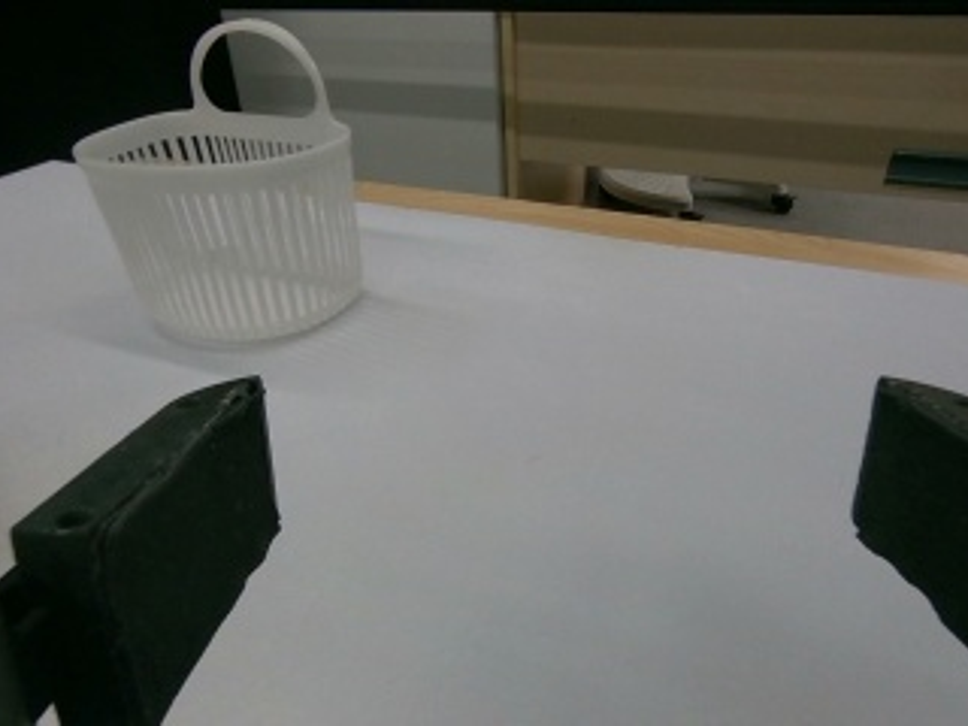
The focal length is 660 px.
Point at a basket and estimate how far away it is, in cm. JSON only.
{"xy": [228, 228], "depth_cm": 30.1}
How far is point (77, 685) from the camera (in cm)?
6.1
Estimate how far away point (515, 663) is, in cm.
18.9
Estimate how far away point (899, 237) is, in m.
1.800
